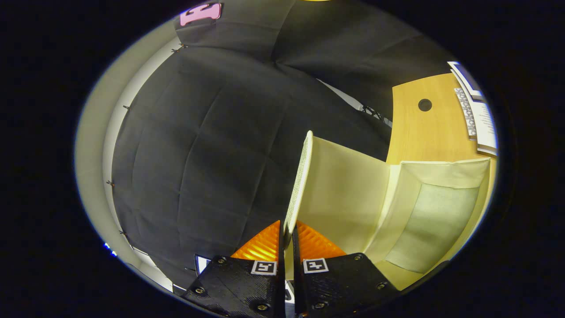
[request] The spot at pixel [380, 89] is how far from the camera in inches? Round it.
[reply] Approx. 20 in.
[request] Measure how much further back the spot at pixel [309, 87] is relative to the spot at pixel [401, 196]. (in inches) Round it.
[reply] Approx. 18 in.
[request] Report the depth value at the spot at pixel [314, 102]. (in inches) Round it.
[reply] Approx. 27 in.
